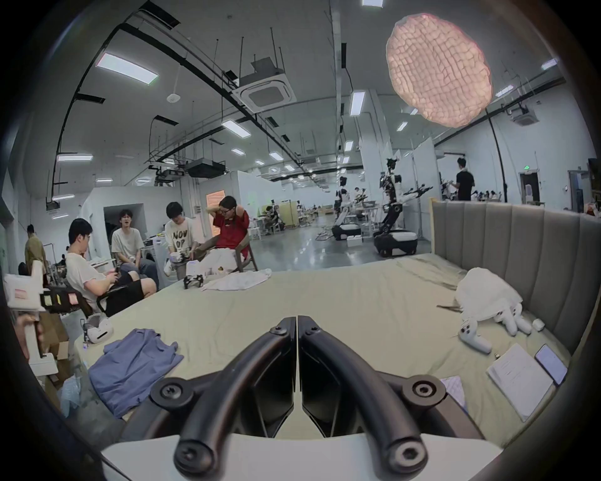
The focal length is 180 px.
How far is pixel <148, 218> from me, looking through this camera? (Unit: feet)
17.5 feet
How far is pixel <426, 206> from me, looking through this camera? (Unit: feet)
8.8 feet
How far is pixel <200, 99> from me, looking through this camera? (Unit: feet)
12.8 feet
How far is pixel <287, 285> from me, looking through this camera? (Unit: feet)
3.1 feet
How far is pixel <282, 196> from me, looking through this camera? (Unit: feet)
25.3 feet
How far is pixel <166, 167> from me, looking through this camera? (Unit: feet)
18.9 feet
